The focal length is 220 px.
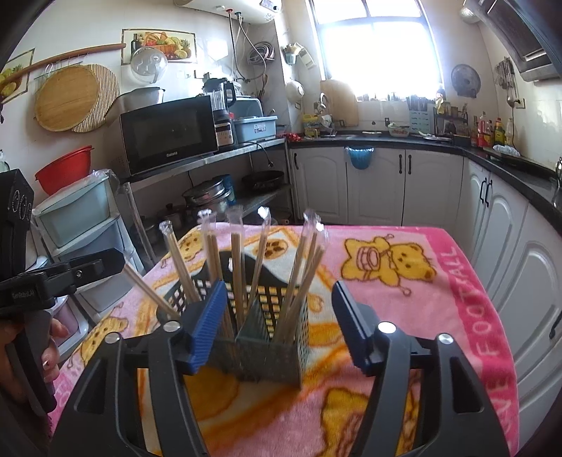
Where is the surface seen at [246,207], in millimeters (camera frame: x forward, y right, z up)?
(1262, -192, 141)

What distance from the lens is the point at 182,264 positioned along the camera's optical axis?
0.876 feet

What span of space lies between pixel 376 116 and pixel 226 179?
138.3cm

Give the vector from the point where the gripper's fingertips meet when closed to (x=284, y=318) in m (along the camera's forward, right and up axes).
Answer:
(0.100, 0.005, -0.061)

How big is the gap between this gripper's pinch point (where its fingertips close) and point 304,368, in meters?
0.175

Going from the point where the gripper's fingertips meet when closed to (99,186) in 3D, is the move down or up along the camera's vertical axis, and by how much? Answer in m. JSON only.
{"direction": "up", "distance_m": 0.196}

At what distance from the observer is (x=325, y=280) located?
406mm

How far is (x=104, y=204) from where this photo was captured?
23.81 inches

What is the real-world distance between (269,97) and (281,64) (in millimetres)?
337

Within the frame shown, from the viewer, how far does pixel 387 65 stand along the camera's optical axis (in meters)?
1.303

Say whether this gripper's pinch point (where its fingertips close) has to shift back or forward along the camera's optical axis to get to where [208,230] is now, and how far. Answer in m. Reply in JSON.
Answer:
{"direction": "forward", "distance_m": 0.096}

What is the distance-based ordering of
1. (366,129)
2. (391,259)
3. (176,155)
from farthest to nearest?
(366,129), (176,155), (391,259)

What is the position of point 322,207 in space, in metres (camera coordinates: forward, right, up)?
(1.627, 0.333, 0.181)

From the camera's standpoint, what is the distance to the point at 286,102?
5.268ft

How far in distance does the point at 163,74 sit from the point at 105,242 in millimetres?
1041

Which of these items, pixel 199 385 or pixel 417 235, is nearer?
pixel 199 385

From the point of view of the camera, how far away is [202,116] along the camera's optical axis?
0.761m

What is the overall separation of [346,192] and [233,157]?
2.915 feet

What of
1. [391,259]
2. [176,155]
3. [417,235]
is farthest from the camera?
[176,155]

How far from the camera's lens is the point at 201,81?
1.179 meters

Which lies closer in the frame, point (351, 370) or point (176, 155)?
point (351, 370)

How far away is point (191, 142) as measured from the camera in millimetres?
773

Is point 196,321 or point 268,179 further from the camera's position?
point 268,179

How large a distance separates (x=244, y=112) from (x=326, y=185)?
2.699ft

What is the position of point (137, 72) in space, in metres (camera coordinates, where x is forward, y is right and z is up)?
(0.773, -0.805, 0.905)

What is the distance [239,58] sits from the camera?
1.362 meters

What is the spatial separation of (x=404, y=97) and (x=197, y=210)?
72.36 inches
